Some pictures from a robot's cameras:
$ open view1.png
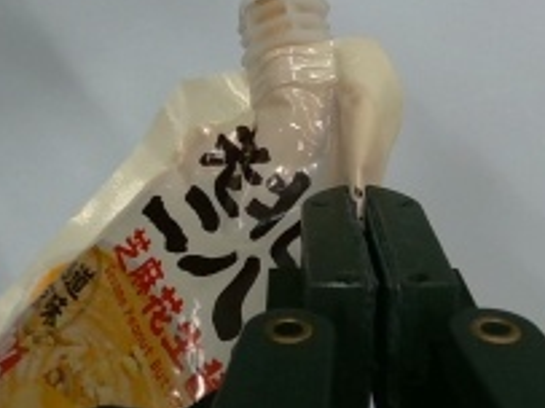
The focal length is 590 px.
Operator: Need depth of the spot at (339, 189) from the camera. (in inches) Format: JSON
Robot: {"value_in": 4.1}
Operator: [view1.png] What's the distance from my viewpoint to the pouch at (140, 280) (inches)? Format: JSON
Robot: {"value_in": 4.1}
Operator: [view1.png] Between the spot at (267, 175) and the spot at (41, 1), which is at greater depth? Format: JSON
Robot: {"value": "spot at (41, 1)"}
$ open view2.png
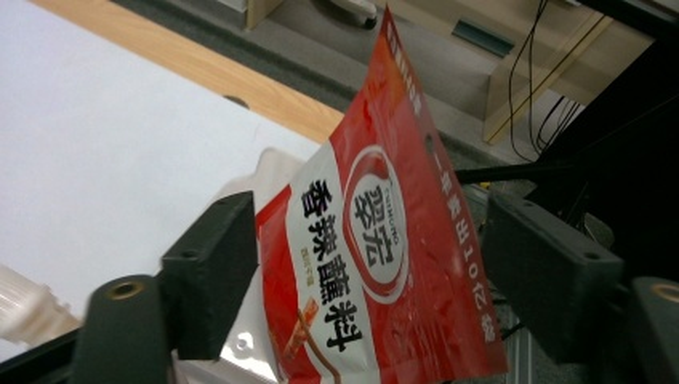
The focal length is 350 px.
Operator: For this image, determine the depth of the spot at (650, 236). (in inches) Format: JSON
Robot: {"value_in": 41.1}
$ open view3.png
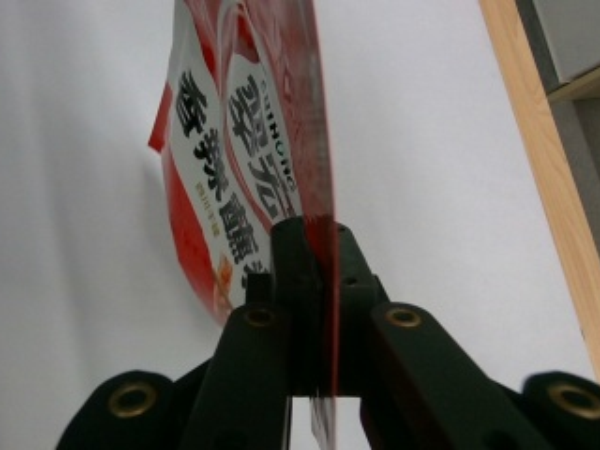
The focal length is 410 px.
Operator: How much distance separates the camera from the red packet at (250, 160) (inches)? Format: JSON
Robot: {"value_in": 5.3}
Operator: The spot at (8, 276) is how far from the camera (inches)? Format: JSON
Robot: {"value_in": 9.1}
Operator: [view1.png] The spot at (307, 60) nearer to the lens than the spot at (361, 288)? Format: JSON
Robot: {"value": false}
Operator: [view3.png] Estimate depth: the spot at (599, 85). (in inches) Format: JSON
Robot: {"value_in": 54.6}
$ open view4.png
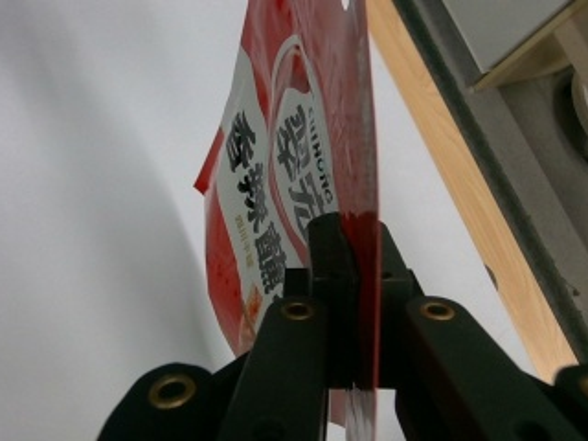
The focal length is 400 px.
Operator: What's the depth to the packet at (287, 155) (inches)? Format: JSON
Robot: {"value_in": 5.7}
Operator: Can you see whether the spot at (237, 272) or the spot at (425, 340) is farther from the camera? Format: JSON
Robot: {"value": "spot at (237, 272)"}
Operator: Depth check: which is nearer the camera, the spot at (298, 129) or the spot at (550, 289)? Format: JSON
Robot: {"value": "spot at (298, 129)"}
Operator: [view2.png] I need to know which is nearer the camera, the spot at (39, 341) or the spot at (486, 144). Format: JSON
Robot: {"value": "spot at (39, 341)"}
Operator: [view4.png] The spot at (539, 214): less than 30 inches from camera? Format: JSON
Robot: {"value": false}
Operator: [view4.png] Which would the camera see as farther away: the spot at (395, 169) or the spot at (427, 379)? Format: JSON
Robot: {"value": "spot at (395, 169)"}
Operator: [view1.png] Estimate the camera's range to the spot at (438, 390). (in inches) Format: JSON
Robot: {"value_in": 2.9}
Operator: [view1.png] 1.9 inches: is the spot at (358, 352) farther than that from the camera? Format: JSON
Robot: {"value": true}
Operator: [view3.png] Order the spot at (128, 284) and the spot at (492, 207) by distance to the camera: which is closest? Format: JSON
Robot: {"value": "spot at (128, 284)"}
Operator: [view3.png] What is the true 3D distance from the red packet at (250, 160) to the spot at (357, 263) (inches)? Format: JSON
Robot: {"value_in": 2.5}
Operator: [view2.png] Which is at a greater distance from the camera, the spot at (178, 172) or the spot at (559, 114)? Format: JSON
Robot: {"value": "spot at (559, 114)"}
